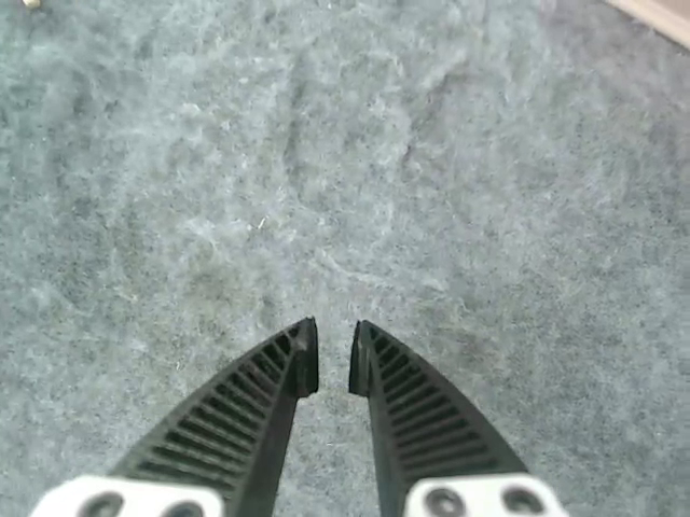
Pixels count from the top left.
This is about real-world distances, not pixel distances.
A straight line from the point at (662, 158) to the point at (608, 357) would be 77mm long.
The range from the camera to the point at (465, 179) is 183mm.
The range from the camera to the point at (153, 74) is 185mm.
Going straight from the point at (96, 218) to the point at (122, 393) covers 65mm.
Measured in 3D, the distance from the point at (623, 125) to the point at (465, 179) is 64mm.
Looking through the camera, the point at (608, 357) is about 179mm away.
